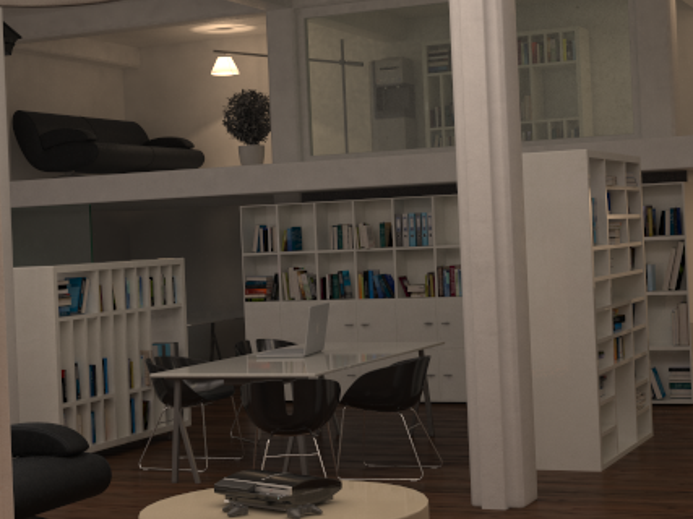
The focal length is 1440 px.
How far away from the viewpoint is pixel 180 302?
50.5 ft

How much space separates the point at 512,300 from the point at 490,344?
359 mm

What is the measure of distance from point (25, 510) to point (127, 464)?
417 centimetres

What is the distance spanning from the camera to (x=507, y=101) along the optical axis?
10.6 metres

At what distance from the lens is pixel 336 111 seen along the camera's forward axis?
18.3 m

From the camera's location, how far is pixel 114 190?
18.4m

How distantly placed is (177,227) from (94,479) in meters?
13.7

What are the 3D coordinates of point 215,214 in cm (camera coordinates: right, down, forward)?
(-214, -73, 2338)

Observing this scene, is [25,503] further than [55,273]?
No

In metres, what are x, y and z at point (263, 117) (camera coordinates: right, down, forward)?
(-1.11, -1.91, 19.31)

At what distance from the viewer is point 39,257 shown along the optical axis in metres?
19.4

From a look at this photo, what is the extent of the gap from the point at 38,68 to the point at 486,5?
41.5ft

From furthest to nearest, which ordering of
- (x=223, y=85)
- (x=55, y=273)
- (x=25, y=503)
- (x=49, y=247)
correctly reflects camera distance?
1. (x=223, y=85)
2. (x=49, y=247)
3. (x=55, y=273)
4. (x=25, y=503)

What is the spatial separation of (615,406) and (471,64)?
370cm

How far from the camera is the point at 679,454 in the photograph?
41.8 ft

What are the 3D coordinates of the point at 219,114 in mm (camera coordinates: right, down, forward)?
(-2052, -2356, 23275)

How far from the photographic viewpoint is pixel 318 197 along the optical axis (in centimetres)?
1826

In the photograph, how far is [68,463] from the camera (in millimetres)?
10071

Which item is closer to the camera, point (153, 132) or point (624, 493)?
point (624, 493)

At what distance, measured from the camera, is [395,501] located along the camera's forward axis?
8071 millimetres

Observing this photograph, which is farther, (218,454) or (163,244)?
(163,244)

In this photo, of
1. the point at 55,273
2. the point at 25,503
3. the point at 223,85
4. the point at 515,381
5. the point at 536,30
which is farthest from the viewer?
the point at 223,85

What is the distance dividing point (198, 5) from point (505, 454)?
9991 millimetres
